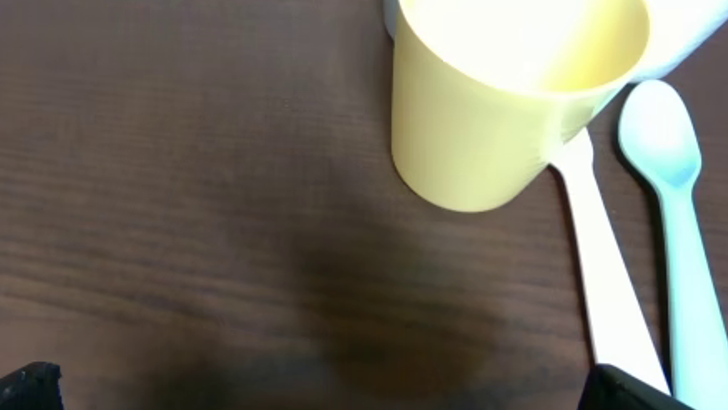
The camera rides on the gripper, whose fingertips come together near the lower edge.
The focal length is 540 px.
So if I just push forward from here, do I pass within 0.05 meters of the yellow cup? No.
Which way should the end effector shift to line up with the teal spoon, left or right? right
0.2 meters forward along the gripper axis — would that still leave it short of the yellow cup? No.
